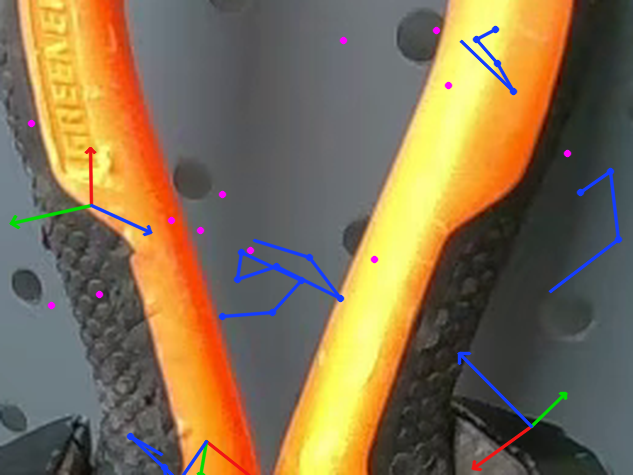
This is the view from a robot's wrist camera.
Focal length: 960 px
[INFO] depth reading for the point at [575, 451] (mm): 84
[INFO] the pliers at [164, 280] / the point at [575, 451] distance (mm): 38
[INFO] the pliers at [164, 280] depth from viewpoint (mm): 81
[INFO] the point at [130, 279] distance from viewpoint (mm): 81
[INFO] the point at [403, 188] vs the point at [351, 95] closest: point at [403, 188]
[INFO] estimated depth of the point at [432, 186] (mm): 87
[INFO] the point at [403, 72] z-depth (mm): 115
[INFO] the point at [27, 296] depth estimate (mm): 140
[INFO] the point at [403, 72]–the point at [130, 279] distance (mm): 47
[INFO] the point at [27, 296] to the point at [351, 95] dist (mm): 58
